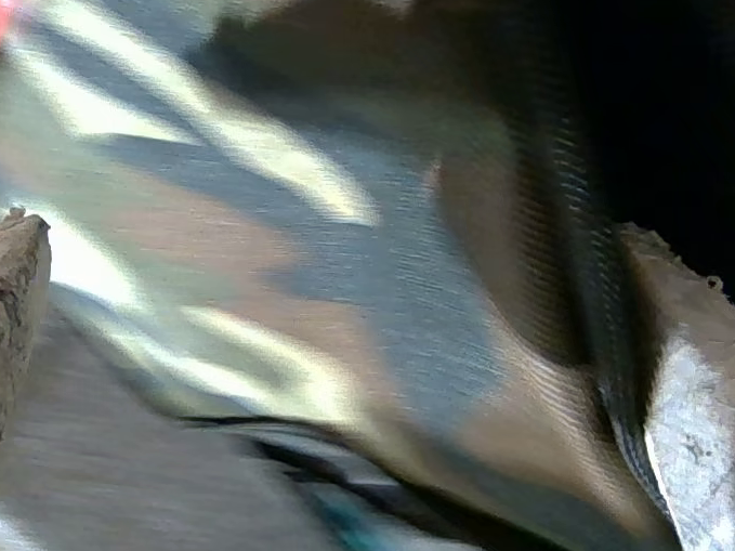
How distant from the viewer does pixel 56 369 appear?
1.954 feet

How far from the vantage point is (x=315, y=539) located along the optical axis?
2.482ft

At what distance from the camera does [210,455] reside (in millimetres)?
684

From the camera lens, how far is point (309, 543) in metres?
0.75

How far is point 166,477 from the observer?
2.145 feet

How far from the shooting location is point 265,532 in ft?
2.36

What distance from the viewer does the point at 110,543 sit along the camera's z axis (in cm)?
61.5

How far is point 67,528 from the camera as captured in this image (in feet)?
1.94
